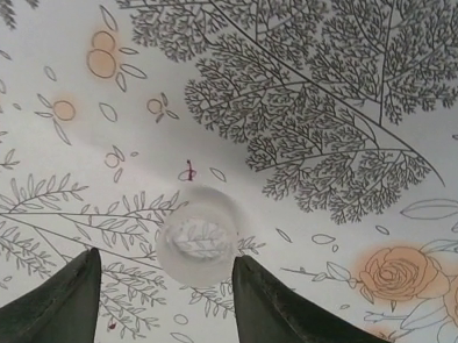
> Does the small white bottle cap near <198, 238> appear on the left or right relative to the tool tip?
right
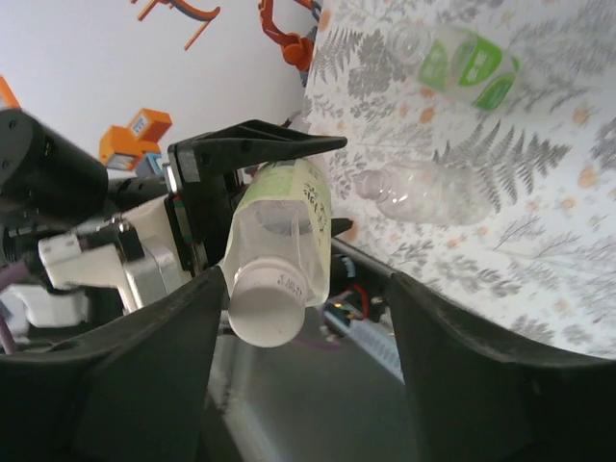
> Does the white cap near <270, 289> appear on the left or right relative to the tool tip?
left
